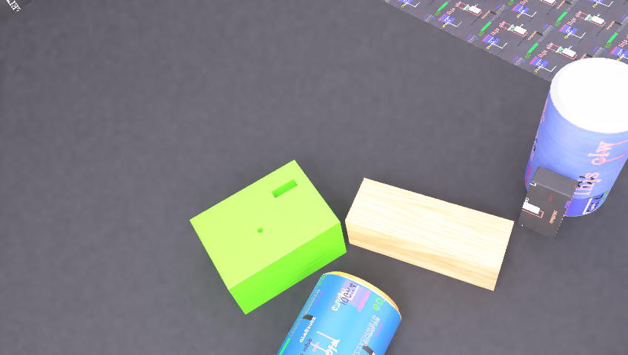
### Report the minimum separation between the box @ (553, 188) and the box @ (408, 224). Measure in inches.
0.9

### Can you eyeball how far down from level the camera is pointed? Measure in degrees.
57

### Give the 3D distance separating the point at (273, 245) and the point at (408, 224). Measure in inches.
4.1

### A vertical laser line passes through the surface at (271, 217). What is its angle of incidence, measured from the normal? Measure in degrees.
0

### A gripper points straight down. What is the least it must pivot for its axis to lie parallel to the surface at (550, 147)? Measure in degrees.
0

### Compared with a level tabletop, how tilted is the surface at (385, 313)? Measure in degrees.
51

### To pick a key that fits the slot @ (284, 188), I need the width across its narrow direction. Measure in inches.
0.3

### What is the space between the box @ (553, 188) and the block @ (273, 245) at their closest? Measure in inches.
5.6

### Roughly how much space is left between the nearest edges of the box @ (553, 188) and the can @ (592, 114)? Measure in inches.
0.2

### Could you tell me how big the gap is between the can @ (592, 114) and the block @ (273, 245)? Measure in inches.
6.3

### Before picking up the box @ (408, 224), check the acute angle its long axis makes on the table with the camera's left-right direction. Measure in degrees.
24

